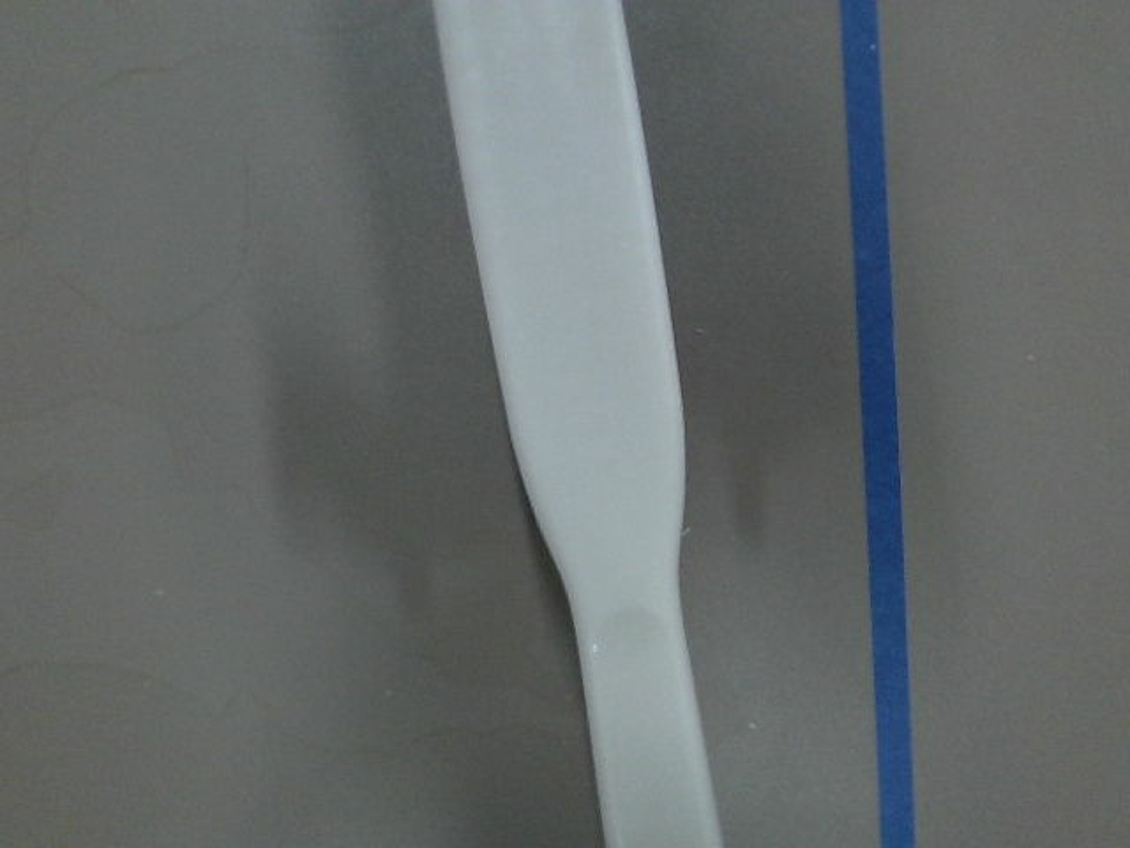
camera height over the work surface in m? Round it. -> 0.22
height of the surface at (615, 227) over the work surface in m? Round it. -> 0.05
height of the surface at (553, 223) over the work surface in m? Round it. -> 0.05
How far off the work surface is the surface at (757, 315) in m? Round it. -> 0.00
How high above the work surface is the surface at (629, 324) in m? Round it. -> 0.05
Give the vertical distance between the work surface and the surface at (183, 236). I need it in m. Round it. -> 0.00
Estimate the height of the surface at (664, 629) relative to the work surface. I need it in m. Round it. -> 0.05
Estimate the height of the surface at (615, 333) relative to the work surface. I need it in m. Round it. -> 0.05
